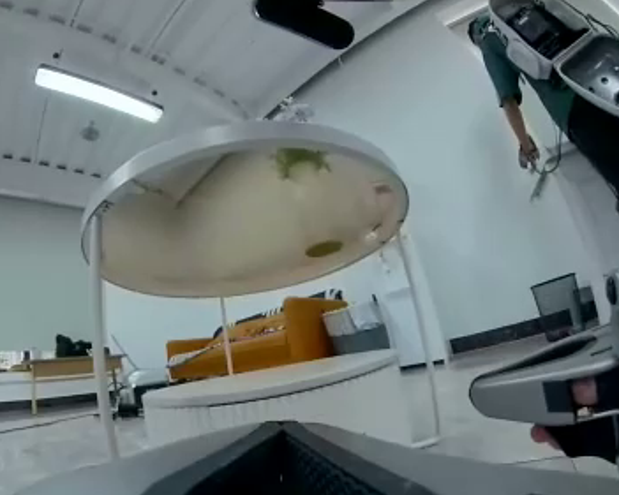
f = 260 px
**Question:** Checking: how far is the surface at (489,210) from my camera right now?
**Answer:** 1.54 m

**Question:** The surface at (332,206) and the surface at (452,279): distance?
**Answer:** 1.50 m

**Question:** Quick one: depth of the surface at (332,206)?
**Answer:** 0.39 m

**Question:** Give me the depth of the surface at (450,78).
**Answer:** 1.79 m

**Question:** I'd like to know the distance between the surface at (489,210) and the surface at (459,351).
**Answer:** 0.88 m

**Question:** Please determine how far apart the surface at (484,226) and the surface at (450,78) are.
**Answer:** 1.15 m

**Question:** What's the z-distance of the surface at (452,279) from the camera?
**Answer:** 1.59 m

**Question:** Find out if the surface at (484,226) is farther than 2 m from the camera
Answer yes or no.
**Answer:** no

